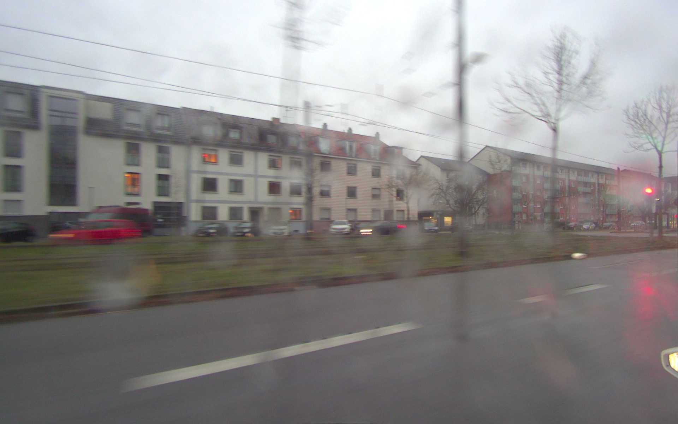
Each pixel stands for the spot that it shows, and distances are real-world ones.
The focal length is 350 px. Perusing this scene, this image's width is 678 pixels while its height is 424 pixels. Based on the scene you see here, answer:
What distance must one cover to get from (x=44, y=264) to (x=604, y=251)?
1944 centimetres

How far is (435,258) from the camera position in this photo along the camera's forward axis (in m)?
10.2

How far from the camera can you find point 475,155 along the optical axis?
79.5 m

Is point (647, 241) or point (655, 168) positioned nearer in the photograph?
point (647, 241)

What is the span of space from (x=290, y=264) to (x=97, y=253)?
24.0 ft

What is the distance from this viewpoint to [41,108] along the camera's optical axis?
99.7ft

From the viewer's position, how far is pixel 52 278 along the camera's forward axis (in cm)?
649

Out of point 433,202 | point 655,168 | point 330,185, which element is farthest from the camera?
point 433,202

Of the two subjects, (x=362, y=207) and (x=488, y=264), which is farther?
(x=362, y=207)

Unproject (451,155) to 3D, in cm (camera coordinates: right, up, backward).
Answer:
(363, 187, -1148)

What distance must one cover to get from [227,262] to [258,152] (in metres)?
33.3

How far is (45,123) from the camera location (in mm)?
30505

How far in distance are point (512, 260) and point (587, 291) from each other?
4152 mm

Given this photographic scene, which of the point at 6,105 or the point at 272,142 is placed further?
the point at 272,142

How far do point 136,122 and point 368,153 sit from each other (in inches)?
1133

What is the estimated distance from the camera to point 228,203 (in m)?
39.1

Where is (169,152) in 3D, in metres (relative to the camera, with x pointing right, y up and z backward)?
(-17.71, 6.14, -35.82)

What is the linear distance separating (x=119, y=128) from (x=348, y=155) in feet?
87.2

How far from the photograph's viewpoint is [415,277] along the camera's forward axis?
8.76m

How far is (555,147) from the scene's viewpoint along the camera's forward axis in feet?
51.0

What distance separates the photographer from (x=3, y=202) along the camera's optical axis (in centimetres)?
2911

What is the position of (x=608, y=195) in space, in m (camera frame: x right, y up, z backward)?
(37.26, 2.54, -48.59)

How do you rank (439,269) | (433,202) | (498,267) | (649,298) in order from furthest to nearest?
(433,202) > (498,267) > (439,269) > (649,298)
